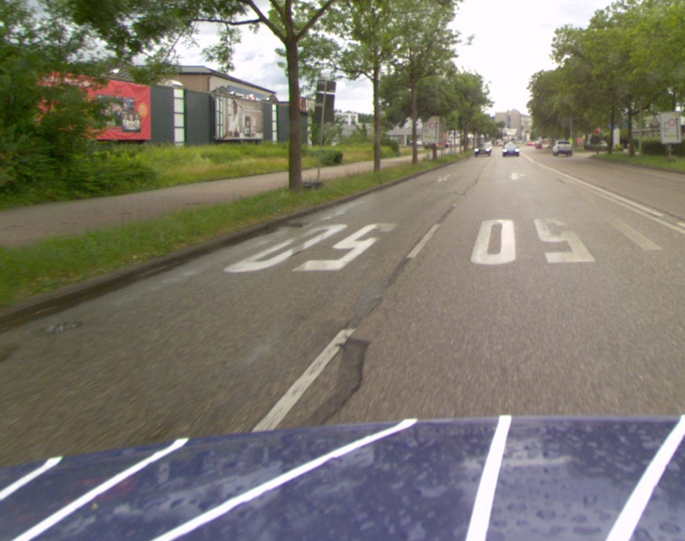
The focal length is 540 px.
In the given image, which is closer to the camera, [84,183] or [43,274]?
[43,274]

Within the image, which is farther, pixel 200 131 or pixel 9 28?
pixel 200 131

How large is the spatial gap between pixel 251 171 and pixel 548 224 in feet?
59.0

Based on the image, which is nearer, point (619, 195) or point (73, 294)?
point (73, 294)

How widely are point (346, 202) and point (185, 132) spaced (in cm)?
2717

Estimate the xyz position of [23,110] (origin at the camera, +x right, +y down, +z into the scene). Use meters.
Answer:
(-8.51, -4.67, 17.81)

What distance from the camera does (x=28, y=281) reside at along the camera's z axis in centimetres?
739

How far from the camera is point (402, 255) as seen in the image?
853 cm

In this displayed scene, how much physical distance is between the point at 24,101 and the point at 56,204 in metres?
2.65

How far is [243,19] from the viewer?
14443mm

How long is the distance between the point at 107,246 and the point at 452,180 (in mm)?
16525

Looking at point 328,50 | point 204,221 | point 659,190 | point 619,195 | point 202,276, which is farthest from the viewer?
point 328,50

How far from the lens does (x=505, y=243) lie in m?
8.58

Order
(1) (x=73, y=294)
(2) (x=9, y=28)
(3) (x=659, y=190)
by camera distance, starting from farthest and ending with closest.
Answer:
(2) (x=9, y=28) > (3) (x=659, y=190) > (1) (x=73, y=294)

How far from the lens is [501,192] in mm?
16685

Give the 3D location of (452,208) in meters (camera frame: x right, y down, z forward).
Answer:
(2.78, -1.48, 13.66)

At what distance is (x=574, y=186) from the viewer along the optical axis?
17168 millimetres

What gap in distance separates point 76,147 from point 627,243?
54.0 ft

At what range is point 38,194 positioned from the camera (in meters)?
16.1

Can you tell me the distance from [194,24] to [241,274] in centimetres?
941

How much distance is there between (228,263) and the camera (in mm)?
9036

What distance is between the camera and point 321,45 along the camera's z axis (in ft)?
67.6

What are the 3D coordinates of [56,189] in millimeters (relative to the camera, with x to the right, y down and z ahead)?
(-6951, -2296, 16582)
